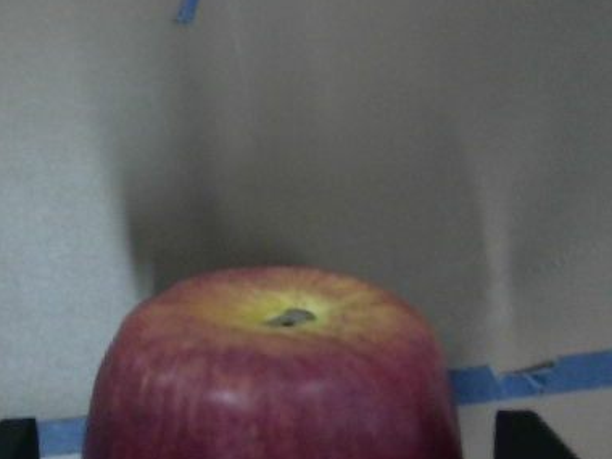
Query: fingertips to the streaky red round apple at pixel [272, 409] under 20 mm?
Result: No.
